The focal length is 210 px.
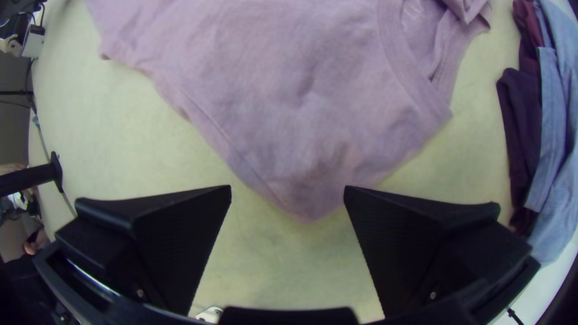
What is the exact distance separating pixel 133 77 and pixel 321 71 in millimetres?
151

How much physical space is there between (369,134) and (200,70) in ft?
0.399

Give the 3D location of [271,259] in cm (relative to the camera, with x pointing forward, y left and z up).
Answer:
(13.8, 1.3, -9.2)

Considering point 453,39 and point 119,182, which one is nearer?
point 453,39

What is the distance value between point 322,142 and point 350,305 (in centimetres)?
15.9

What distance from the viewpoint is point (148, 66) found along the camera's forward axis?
131 millimetres

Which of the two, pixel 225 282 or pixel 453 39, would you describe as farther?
pixel 225 282

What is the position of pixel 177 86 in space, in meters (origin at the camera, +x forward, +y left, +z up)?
(0.130, 0.080, 0.037)

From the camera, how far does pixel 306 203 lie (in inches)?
5.20

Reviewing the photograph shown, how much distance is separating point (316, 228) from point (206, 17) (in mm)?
171

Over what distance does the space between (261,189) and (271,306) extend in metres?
0.122

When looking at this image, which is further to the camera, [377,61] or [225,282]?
[225,282]

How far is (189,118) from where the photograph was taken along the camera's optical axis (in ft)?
0.428

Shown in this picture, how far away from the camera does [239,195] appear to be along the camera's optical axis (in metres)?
0.135

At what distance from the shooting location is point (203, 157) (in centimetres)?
13.4

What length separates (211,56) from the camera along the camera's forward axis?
0.418 ft

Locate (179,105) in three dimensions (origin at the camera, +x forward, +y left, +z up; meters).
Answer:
(0.131, 0.078, 0.023)

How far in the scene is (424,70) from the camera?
0.119 meters

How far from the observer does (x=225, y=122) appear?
12.9 centimetres

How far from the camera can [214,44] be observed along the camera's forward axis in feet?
0.415

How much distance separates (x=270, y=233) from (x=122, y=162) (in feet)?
0.470
